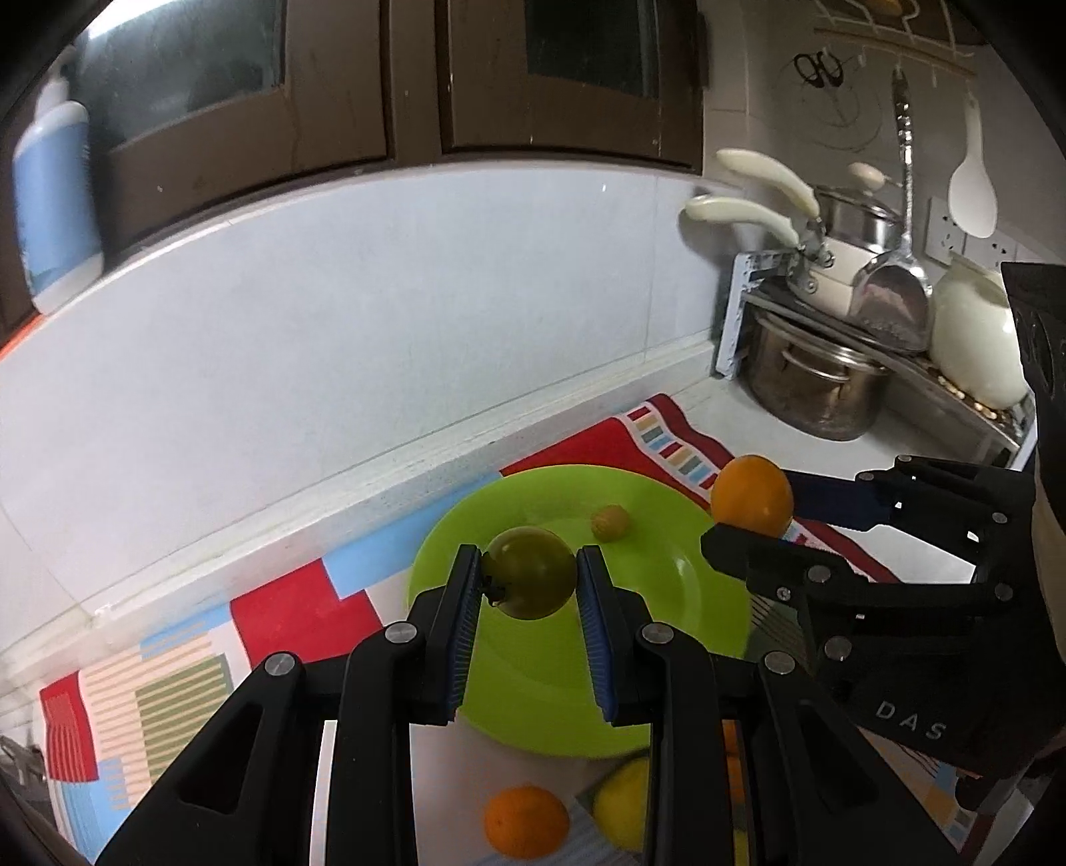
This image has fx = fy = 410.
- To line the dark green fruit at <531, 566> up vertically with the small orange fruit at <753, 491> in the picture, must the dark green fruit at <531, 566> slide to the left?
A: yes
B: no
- B: no
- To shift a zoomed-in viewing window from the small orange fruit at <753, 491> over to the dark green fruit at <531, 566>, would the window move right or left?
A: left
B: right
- A: left
